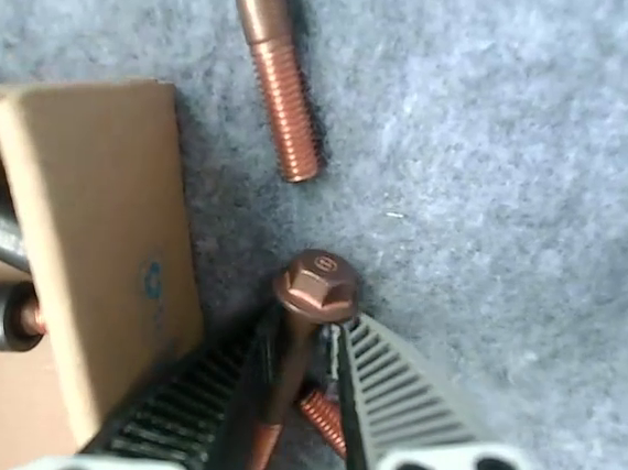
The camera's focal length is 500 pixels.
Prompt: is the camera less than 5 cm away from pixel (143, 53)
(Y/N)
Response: N.

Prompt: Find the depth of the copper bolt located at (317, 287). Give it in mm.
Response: Around 104 mm.

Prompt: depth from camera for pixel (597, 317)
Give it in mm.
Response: Around 116 mm.

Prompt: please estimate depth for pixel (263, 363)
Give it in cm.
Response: Around 11.8 cm.

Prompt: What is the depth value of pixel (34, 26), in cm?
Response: Around 11.0 cm.

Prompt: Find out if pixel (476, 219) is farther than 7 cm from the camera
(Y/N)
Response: Y.

